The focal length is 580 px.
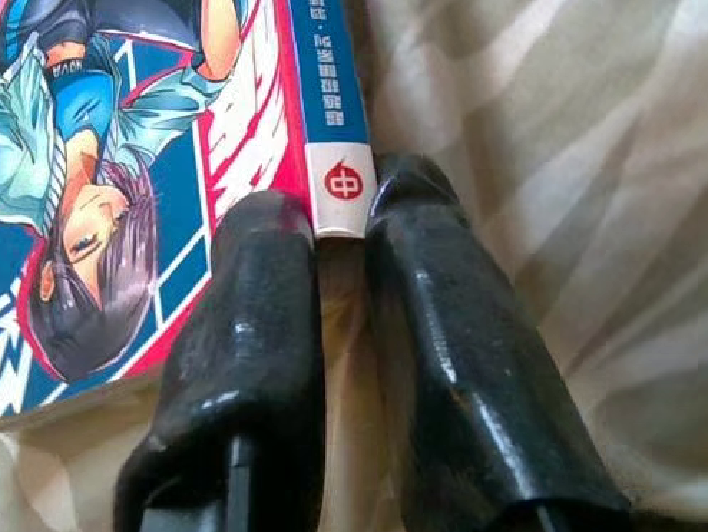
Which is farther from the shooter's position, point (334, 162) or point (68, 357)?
point (68, 357)

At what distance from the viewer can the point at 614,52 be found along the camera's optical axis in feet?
0.301

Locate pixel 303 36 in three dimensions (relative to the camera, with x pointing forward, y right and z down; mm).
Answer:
(112, -10, -46)

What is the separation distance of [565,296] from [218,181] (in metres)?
0.076

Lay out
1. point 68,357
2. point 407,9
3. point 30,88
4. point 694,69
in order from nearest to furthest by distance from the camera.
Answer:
point 694,69 → point 407,9 → point 68,357 → point 30,88

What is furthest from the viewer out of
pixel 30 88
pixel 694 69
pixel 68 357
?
pixel 30 88

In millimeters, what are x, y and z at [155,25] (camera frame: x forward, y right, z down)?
(158, -58, -69)

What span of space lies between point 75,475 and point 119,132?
0.306 ft

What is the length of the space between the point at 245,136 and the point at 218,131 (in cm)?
1.5

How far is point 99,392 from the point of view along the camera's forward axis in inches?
5.80

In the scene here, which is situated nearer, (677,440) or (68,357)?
(677,440)

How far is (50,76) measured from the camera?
0.178 metres

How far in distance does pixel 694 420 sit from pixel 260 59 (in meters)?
0.106

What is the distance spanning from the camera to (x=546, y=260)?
9.6 cm

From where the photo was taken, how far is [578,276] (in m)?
0.094

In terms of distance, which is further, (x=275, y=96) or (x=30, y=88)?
(x=30, y=88)

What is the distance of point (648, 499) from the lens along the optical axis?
9.4 centimetres

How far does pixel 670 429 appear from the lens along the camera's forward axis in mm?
91

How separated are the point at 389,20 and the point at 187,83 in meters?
0.067

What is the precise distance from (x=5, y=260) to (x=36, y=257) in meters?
0.015

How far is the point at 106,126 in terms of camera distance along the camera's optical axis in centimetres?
16.1

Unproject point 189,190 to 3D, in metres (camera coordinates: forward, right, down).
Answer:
(0.136, -0.040, -0.018)

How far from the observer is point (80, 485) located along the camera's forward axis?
0.147 metres
